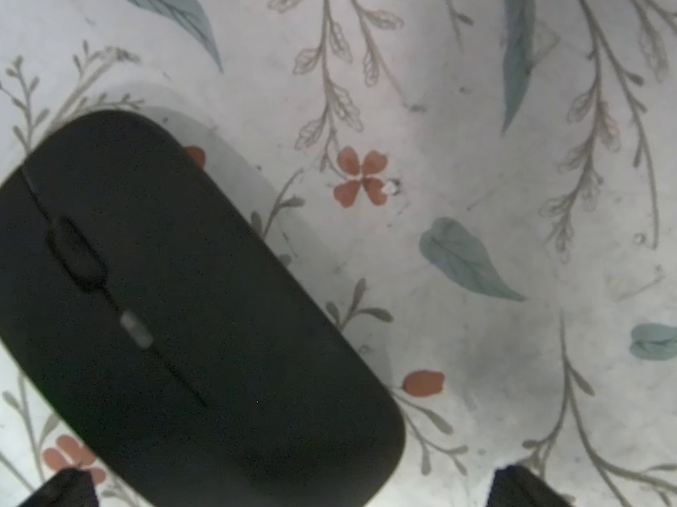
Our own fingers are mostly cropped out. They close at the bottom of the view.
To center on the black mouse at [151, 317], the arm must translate left.
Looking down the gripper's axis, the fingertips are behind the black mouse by 1 centimetre.
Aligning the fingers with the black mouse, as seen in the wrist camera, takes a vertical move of 4 centimetres up.
